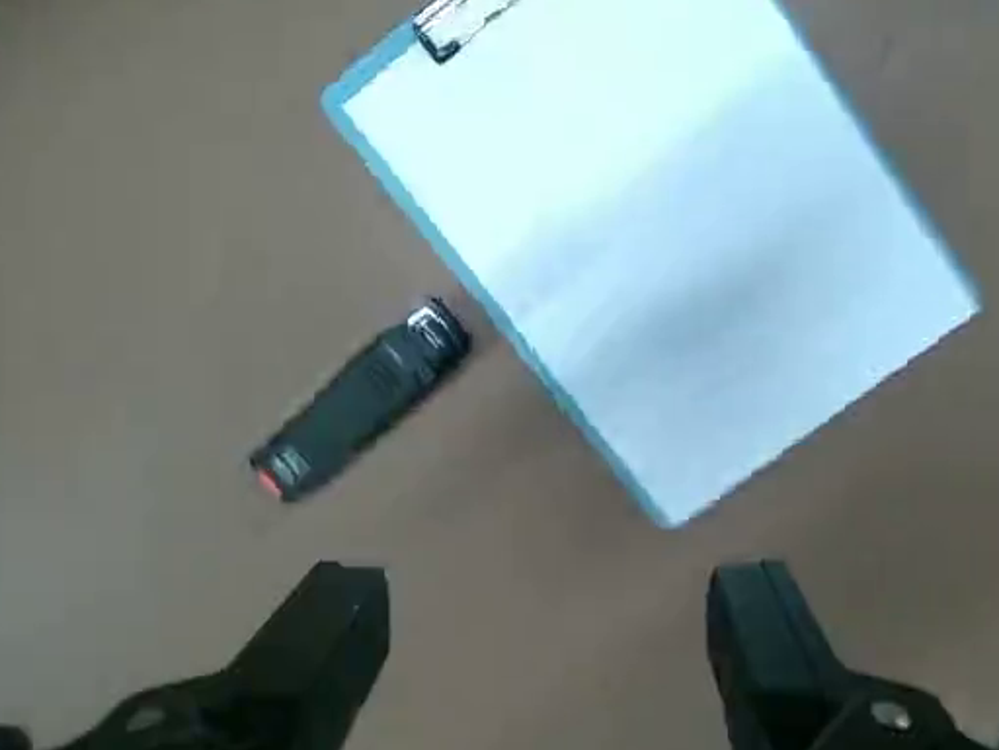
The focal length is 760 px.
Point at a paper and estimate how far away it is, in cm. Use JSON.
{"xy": [637, 165], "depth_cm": 40.0}
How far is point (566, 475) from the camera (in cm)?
43.6
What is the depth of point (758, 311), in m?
0.415
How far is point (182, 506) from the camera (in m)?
0.439
